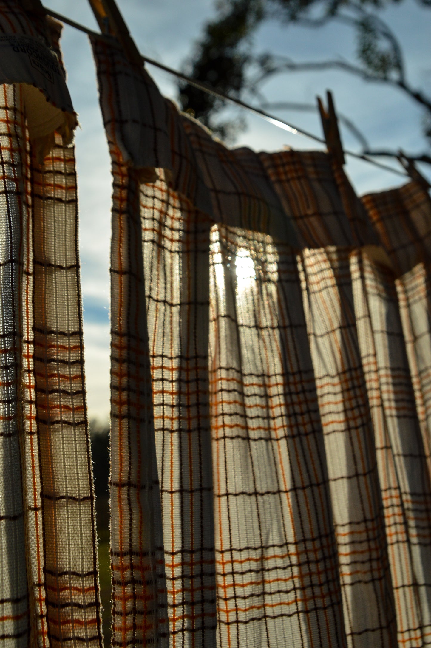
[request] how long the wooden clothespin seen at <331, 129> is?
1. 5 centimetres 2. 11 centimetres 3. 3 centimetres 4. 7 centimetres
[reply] 4.
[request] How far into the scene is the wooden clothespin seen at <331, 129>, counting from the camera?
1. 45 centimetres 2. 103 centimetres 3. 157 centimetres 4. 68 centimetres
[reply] 4.
